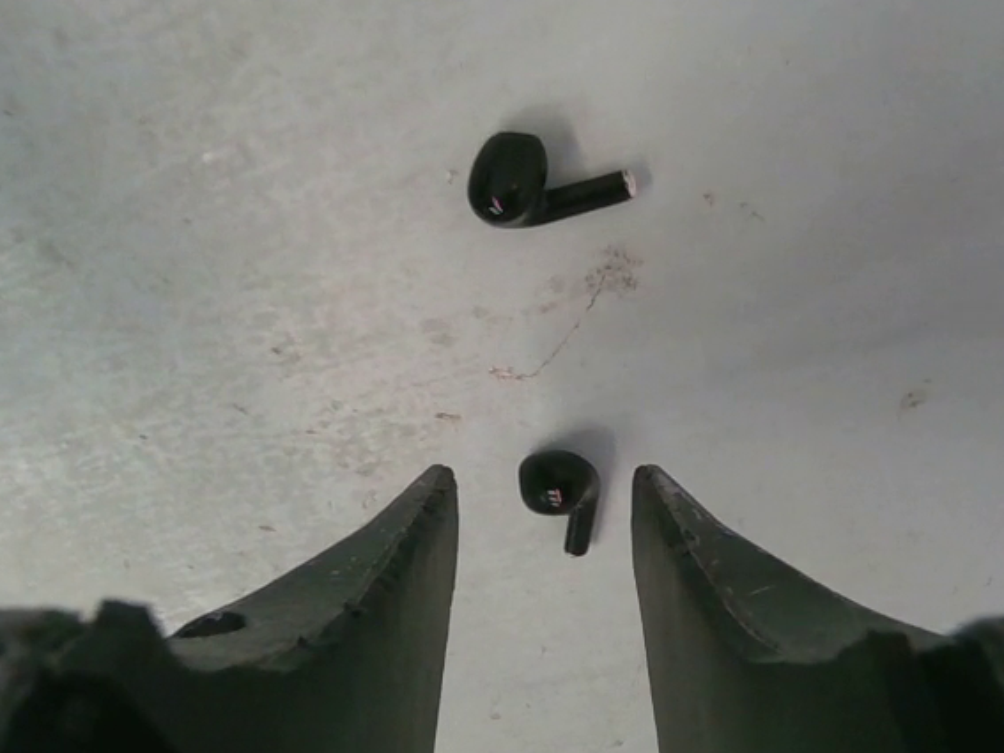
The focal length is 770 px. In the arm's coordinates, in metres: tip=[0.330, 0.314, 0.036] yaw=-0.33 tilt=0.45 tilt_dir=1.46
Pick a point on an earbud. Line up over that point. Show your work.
Earbud: at (556, 473)
Going straight down, the gripper lands at: (555, 409)
Gap right in the image ≈ 0.001 m
Gap up in the image ≈ -0.012 m
Image right, in the arm's axes = (cos(yaw), sin(yaw)) = (cos(-0.33), sin(-0.33)) = (0.946, -0.324)
Image up, in the arm's axes = (-sin(yaw), cos(yaw)) = (0.324, 0.946)
Move = gap right × image right + gap up × image up = 0.001 × (0.946, -0.324) + (-0.012) × (0.324, 0.946) = (-0.003, -0.012) m
New position = tip + move = (0.330, 0.314) + (-0.003, -0.012) = (0.327, 0.302) m
Distance to move = √((-0.003)² + (-0.012)²) = 0.012 m
Lined up already (within 0.02 m)? 0.012 < 0.02, so yes
